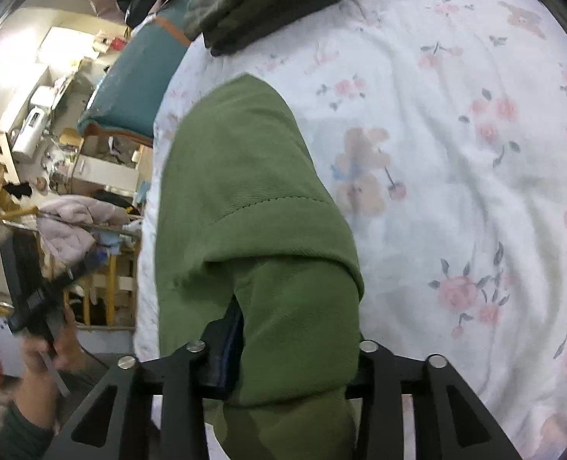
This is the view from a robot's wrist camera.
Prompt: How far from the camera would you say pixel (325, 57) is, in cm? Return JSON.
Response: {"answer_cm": 20.9}

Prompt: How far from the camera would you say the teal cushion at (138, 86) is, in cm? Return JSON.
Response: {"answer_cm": 43.9}

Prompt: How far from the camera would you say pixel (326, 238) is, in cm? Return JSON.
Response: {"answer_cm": 9.0}

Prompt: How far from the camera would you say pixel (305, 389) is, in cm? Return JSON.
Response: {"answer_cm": 6.3}

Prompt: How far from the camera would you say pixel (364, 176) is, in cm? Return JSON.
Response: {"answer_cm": 16.1}

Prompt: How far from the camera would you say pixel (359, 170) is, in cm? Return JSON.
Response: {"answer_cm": 16.5}

